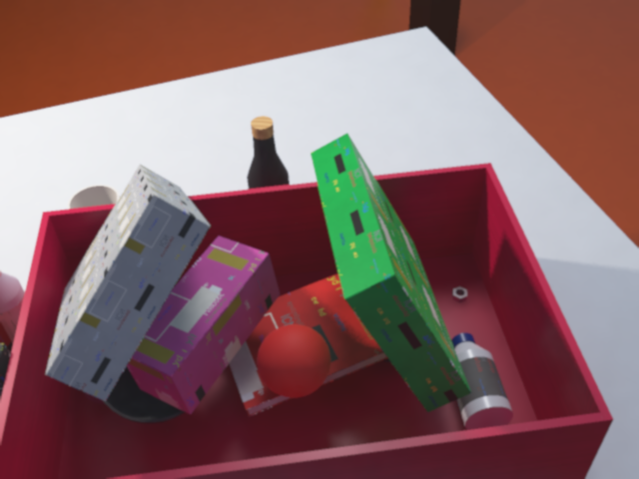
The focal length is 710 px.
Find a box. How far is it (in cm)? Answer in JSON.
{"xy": [205, 323], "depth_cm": 77.6}
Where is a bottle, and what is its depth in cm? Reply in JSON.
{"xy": [482, 385], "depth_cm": 84.8}
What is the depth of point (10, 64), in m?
3.370
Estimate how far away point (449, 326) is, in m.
0.985
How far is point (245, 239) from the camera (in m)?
1.003
